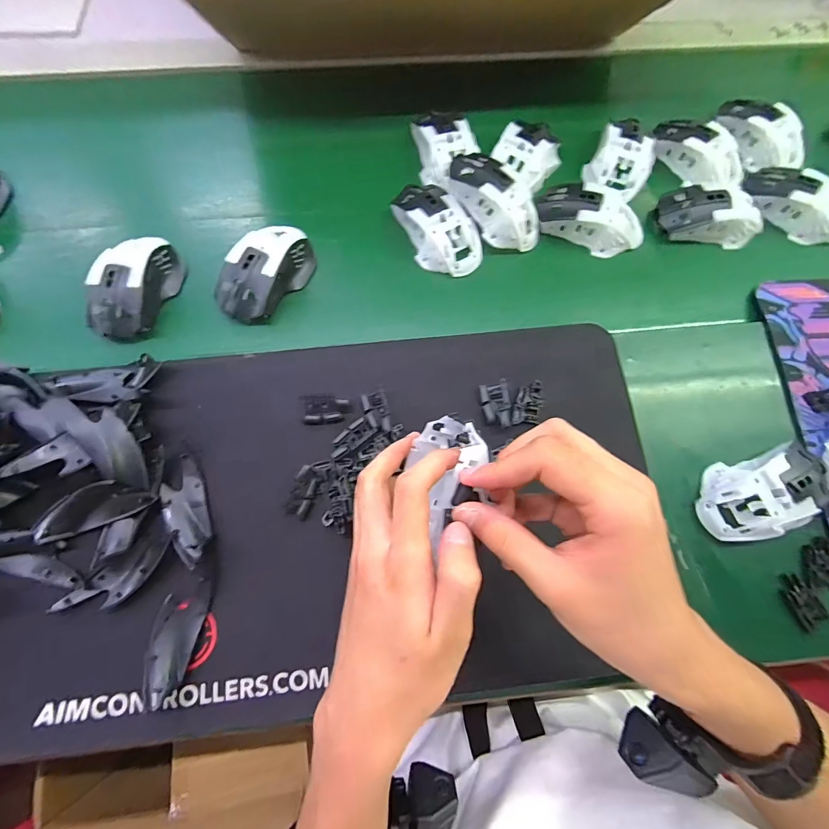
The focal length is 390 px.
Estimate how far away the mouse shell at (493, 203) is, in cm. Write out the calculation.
Edges: (464, 155), (530, 251)
True size ≈ 11.8 cm
Apparent size = √((530 − 464)² + (251 − 155)²) = 116 px
Distance = focal length × true size / apparent size = 390 × 11.8 / 116 = 39.7 cm
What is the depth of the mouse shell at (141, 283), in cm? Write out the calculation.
Edges: (135, 238), (135, 341)
True size ≈ 10.1 cm
Apparent size = 341 − 238 = 103 px
Distance = focal length × true size / apparent size = 390 × 10.1 / 103 = 38.2 cm
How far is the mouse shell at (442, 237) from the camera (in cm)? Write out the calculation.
Edges: (415, 185), (460, 277)
True size ≈ 10.6 cm
Apparent size = √((460 − 415)² + (277 − 185)²) = 102 px
Distance = focal length × true size / apparent size = 390 × 10.6 / 102 = 40.5 cm
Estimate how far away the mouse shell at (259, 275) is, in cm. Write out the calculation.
Edges: (221, 311), (306, 234)
True size ≈ 11.5 cm
Apparent size = √((306 − 221)² + (311 − 234)²) = 115 px
Distance = focal length × true size / apparent size = 390 × 11.5 / 115 = 39.0 cm
